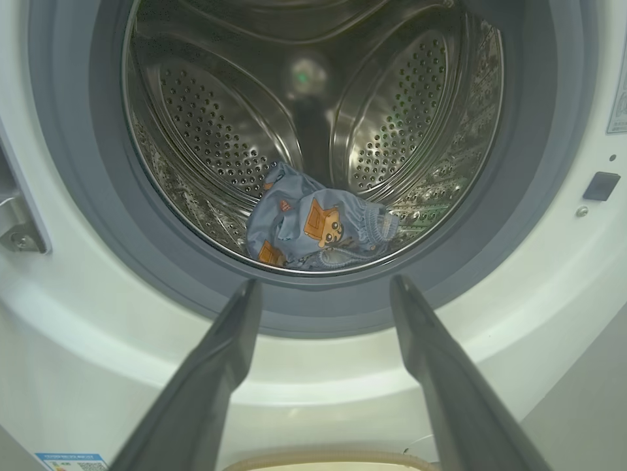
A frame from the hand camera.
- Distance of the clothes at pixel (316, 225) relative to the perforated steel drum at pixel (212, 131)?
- 32.2 cm
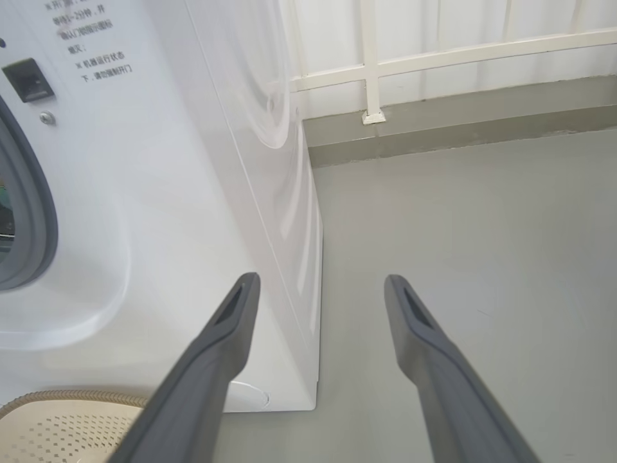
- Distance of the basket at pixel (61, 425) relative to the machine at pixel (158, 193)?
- 43.2 cm
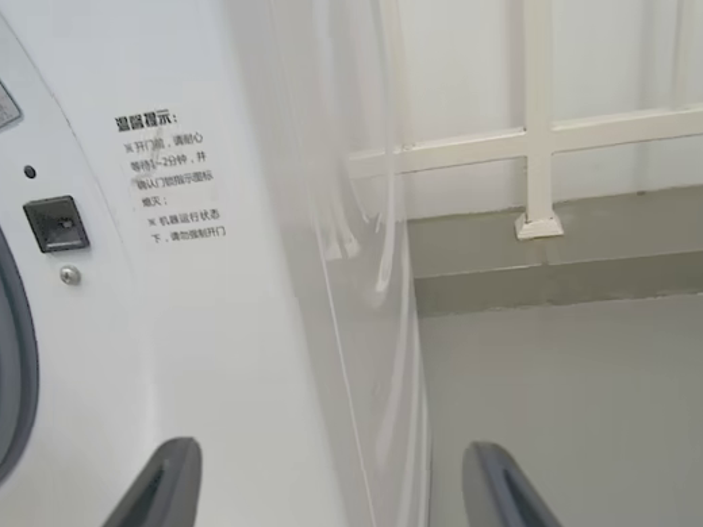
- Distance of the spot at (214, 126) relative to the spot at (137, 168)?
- 3.2 cm
